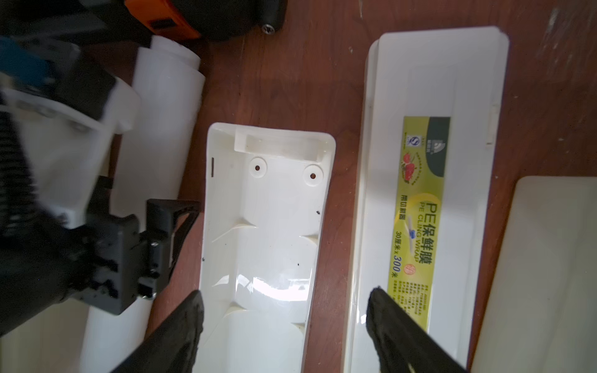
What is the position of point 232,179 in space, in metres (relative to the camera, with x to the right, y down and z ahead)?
(-0.054, -0.004, 0.187)

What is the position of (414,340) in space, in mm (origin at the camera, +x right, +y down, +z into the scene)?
(38, 46, 66)

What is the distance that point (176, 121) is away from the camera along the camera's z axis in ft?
0.625

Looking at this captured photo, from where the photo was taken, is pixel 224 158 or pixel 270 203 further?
pixel 270 203

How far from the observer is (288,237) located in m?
0.204

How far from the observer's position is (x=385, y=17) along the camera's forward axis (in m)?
0.177

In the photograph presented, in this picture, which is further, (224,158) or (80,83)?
(224,158)

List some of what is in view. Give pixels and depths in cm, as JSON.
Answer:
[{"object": "labelled lid", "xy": [423, 210], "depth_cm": 15.2}]

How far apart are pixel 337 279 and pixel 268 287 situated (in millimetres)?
70

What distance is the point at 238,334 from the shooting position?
222 millimetres

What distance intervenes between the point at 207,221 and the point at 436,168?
16.8cm

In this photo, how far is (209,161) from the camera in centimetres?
14.8

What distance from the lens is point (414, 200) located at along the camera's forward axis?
15.3 centimetres

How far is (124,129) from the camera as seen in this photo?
0.132 m

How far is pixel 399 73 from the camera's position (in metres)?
0.150

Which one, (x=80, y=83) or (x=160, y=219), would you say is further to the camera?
(x=160, y=219)

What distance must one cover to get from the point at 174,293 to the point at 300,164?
0.197 m

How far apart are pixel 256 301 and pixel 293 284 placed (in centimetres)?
4.4
